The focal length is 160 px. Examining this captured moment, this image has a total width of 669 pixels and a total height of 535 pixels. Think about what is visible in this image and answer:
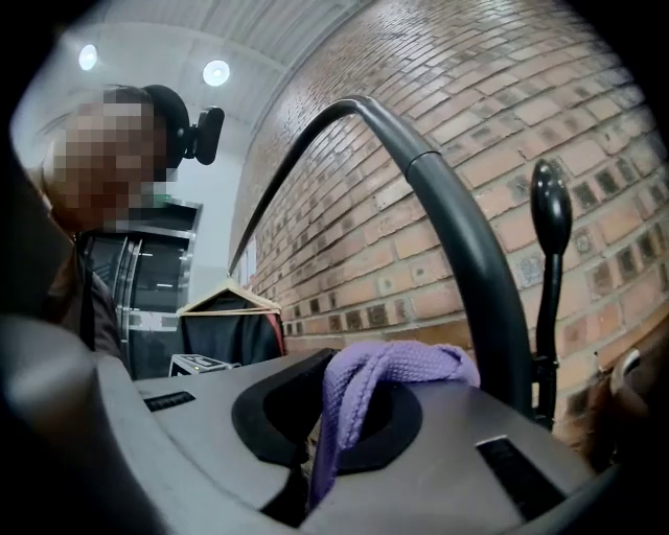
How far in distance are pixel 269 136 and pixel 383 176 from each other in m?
2.009

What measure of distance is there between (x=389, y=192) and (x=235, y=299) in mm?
708

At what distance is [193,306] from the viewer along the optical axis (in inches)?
20.57

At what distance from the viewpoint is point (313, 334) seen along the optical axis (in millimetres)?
488

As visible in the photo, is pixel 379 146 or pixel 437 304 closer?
pixel 437 304

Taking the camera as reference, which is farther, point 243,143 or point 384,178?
point 243,143

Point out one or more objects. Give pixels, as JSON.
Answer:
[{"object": "wooden hanger", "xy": [225, 298]}]

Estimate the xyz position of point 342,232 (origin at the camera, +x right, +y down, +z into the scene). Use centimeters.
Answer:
(2.4, -9.6, 43.8)

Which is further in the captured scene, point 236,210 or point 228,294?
point 236,210

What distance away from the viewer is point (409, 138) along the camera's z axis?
0.248 ft

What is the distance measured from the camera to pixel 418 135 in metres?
0.073

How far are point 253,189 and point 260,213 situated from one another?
1413mm

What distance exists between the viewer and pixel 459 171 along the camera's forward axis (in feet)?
0.747

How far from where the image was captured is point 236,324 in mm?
572

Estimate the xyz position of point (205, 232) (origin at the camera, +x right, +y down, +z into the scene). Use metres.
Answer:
(-2.029, -0.537, 2.067)

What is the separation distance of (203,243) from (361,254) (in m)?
2.638

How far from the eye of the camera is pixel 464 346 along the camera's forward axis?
0.658 ft

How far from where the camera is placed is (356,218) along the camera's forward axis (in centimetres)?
40.3
